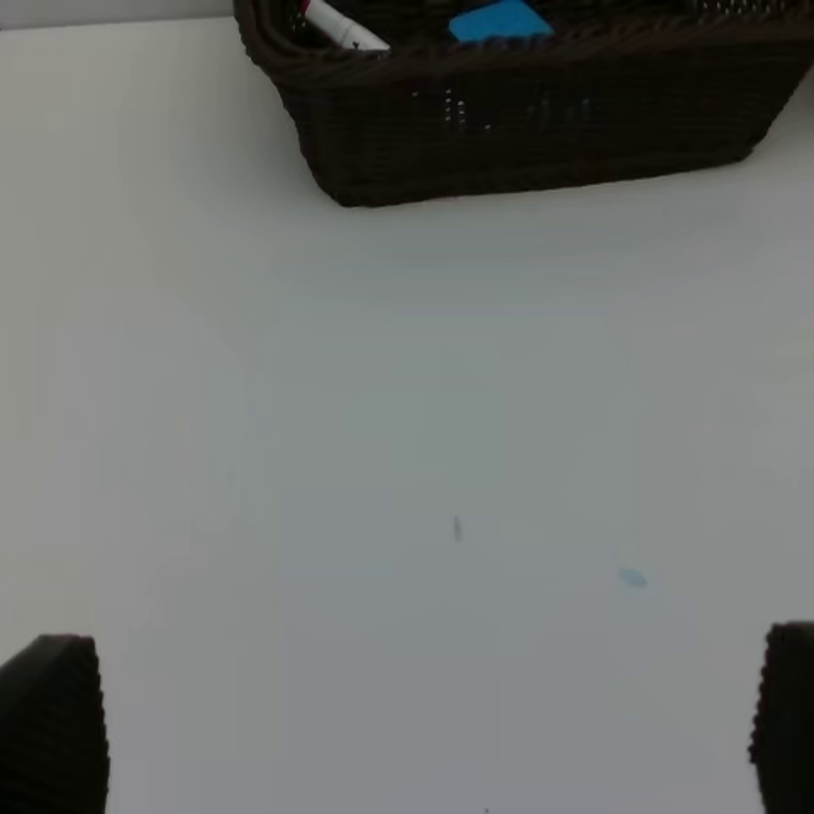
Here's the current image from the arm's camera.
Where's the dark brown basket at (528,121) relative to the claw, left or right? right
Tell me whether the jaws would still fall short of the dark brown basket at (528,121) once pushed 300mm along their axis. yes
